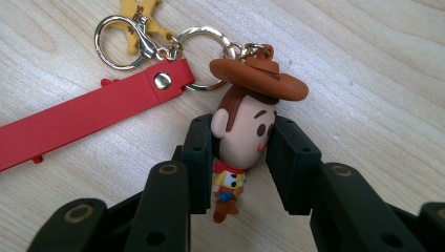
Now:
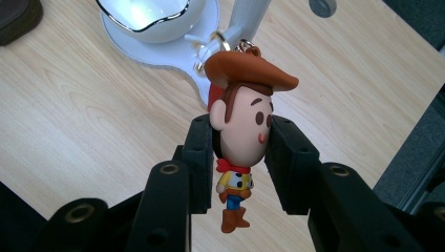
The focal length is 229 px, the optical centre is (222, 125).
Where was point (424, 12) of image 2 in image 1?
out of view
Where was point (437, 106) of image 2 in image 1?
out of view
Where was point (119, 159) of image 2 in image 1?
out of view
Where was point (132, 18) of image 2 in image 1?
out of view
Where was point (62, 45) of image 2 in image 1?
out of view
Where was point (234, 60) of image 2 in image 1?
moved
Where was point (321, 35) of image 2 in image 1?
out of view
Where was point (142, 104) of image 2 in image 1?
out of view
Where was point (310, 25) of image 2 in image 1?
out of view
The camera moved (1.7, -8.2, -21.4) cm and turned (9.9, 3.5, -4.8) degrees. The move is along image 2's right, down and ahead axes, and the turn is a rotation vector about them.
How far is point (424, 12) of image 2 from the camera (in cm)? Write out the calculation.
In image 1: out of view, so can't triangulate
Depth by eye ≈ 118.9 cm
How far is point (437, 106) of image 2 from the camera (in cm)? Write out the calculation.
In image 1: out of view, so can't triangulate
Depth by eye ≈ 120.2 cm
